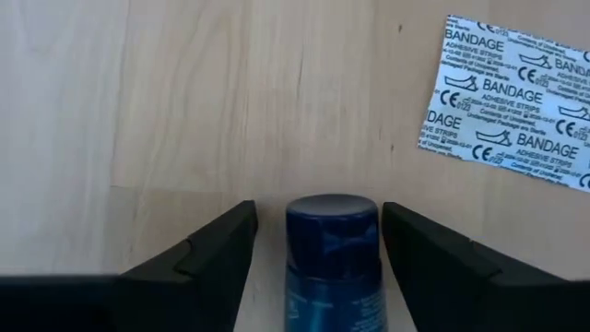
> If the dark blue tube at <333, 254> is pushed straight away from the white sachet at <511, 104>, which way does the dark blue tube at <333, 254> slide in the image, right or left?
left
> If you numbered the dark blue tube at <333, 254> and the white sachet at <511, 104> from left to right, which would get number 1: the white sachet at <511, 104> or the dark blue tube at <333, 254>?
the dark blue tube
